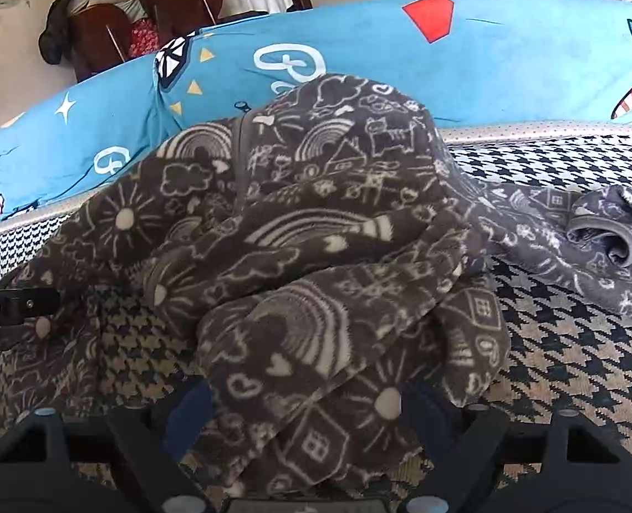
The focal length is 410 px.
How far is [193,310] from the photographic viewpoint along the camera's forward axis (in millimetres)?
234

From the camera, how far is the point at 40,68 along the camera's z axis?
1.45 meters

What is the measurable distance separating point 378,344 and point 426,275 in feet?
0.16

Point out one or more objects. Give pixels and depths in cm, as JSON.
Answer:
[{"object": "garment", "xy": [301, 247], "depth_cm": 22.8}]

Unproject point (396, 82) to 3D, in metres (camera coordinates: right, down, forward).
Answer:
(0.093, -0.203, 0.444)

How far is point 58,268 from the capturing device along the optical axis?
11.30 inches

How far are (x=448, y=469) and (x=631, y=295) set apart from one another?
0.735 ft

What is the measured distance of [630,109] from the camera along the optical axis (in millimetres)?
383

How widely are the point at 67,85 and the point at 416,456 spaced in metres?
2.13

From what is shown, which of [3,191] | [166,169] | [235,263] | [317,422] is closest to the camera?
[317,422]

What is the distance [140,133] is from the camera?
520 millimetres

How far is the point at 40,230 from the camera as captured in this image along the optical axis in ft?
1.76

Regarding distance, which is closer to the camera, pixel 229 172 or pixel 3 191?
pixel 229 172

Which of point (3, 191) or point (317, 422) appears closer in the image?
point (317, 422)

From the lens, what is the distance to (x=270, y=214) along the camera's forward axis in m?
0.25

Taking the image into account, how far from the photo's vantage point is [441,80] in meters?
0.43

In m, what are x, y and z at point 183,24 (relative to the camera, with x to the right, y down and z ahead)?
(-0.556, -1.009, 1.508)

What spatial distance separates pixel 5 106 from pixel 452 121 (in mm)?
1722
